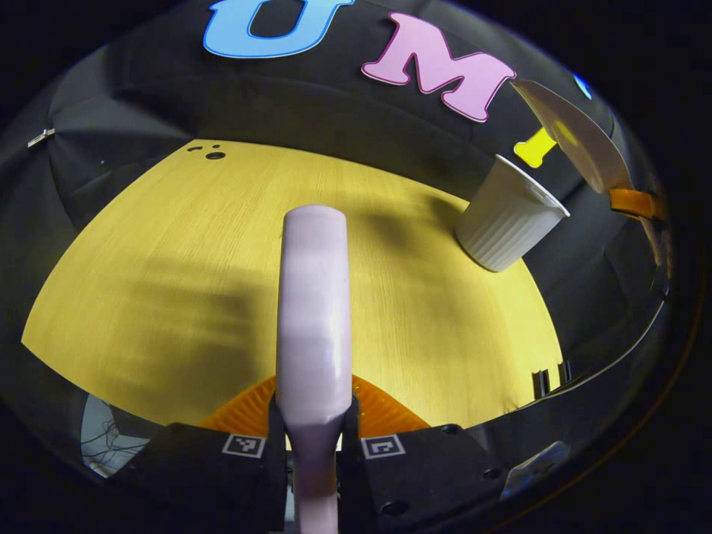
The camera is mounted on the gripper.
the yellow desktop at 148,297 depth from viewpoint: 21.0 centimetres
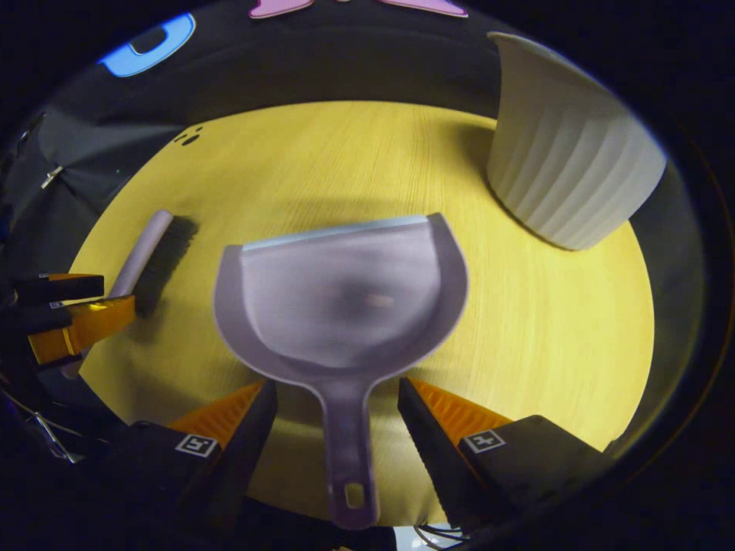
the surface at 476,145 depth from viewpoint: 27.9 centimetres
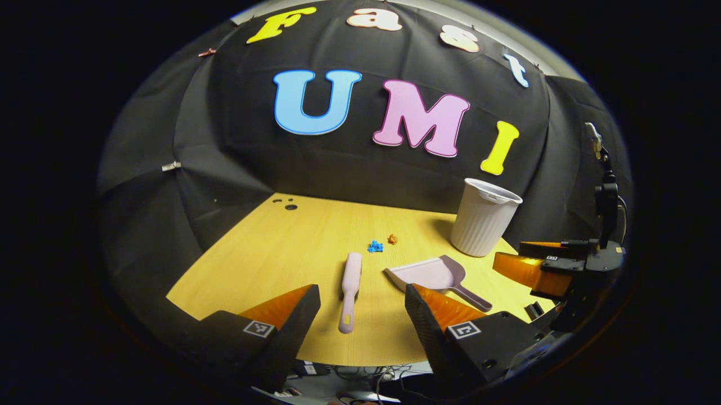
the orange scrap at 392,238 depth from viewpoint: 58.5 centimetres
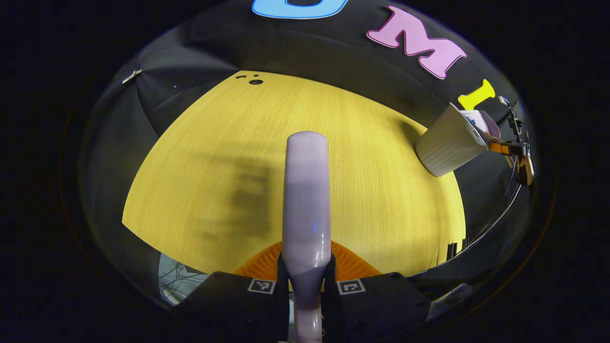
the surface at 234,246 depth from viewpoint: 20.1 centimetres
